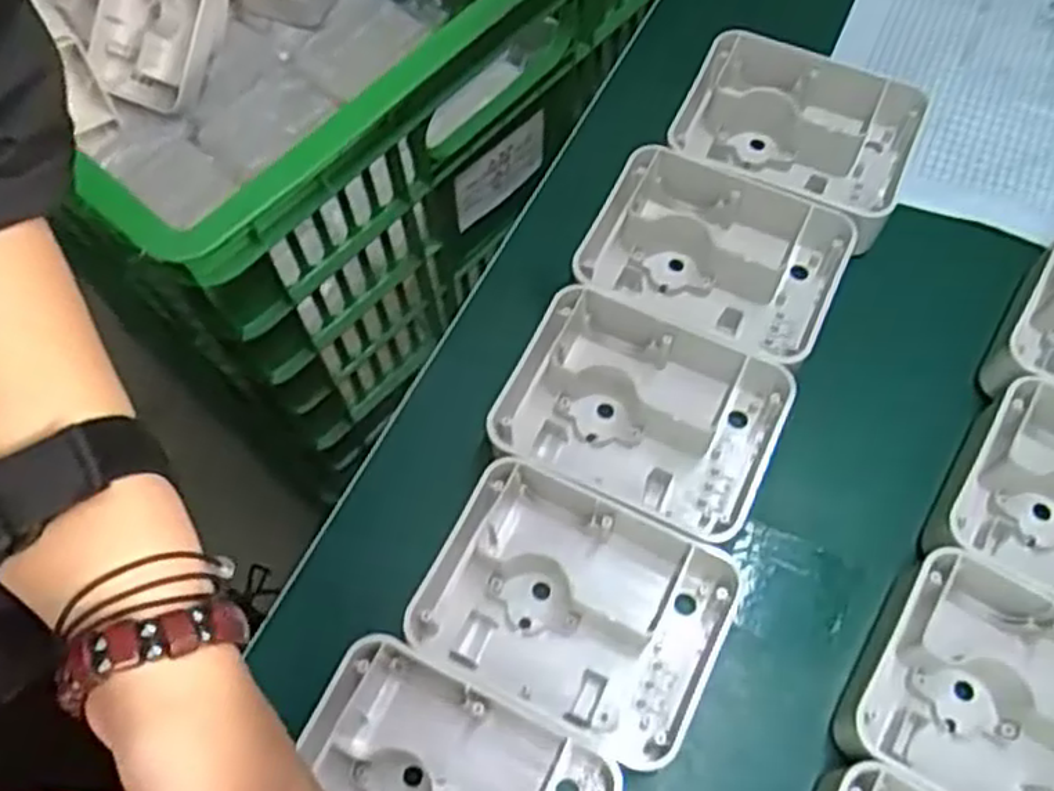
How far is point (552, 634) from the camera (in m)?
0.391
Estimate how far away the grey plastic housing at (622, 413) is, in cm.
45.0
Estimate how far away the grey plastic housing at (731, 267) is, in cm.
48.5
